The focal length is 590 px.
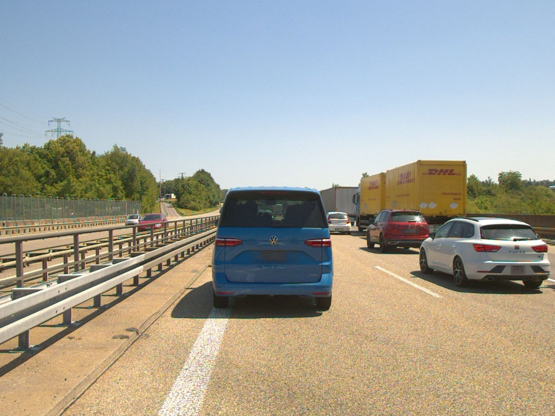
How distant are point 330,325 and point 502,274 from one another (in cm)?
526

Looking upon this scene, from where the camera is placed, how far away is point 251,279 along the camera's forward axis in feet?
28.7

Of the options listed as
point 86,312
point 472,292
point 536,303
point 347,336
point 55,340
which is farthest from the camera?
point 472,292

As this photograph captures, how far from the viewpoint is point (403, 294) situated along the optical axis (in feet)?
36.0

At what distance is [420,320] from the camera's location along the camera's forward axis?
27.3ft

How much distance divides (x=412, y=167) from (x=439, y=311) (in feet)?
72.9

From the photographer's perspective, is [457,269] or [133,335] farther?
[457,269]

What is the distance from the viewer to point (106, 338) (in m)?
6.76

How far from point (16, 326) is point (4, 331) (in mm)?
171

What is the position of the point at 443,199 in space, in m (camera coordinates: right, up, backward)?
(8.46, 0.41, -29.86)

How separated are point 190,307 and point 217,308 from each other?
1.45ft

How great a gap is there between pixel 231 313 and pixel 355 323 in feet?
6.27

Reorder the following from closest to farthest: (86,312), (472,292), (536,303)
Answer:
1. (86,312)
2. (536,303)
3. (472,292)

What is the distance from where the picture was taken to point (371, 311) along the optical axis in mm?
9118

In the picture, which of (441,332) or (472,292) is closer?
(441,332)

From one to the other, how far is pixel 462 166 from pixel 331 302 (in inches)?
902

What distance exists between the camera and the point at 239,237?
28.6 ft

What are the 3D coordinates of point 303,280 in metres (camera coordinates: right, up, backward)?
(0.39, -1.03, -8.74)

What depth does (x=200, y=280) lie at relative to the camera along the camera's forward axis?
13.0 metres

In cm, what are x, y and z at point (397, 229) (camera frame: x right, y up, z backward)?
(455, -76, -2225)

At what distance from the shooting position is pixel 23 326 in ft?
16.6

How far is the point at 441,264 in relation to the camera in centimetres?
1376

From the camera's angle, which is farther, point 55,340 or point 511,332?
point 511,332
